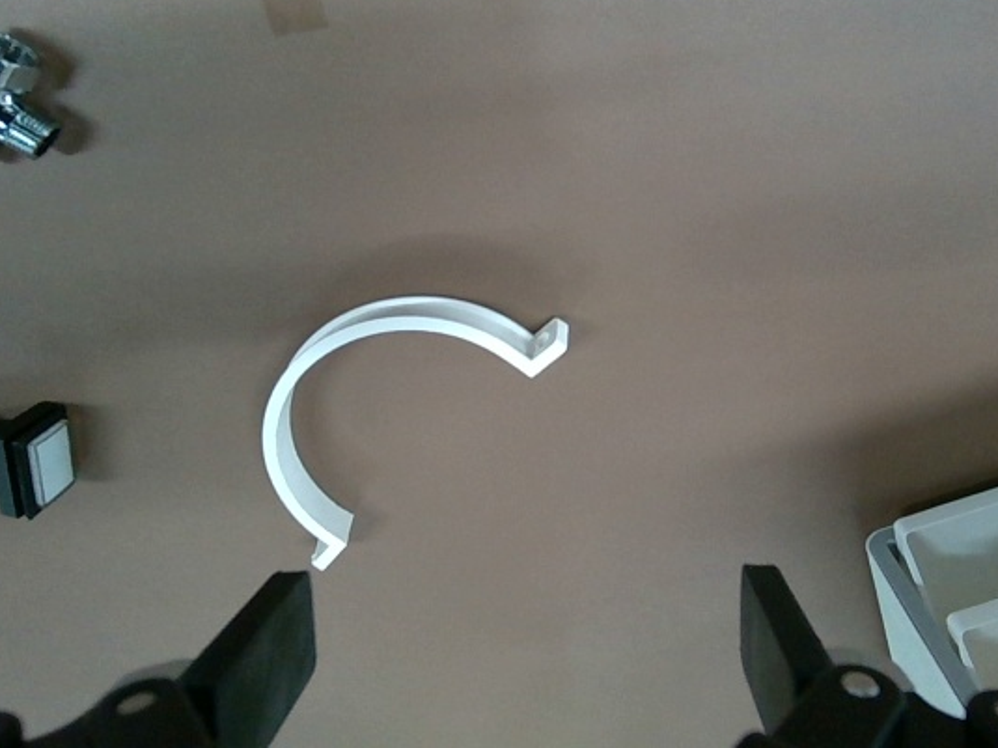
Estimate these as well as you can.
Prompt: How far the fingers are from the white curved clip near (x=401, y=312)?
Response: Approx. 21.7 centimeters.

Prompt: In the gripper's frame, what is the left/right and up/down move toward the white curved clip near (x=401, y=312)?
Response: Left: 7.7 centimeters, up: 4.3 centimeters.

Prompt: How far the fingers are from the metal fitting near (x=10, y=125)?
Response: Approx. 29.4 centimeters.

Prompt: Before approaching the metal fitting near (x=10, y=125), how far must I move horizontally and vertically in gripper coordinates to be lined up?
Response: Left: 22.4 centimeters, up: 12.6 centimeters.

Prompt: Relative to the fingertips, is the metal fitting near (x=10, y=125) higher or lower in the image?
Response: Higher.

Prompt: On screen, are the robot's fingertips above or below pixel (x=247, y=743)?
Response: Above.

